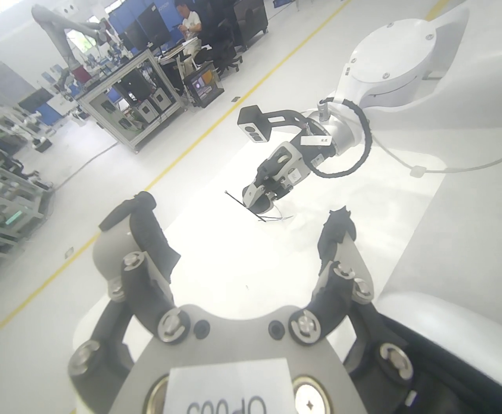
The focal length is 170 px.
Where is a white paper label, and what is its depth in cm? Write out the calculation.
Pixel: (250, 387)
Opposite edges: (168, 386), (291, 386)
Span in the image = 291 − 168 = 123 px
Real span ≈ 3.4 cm
Distance from the camera = focal length × real span / span in the image = 170 × 3.4 / 123 = 4.7 cm
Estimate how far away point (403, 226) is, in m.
0.366
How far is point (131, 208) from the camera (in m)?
0.100
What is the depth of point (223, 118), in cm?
242.1
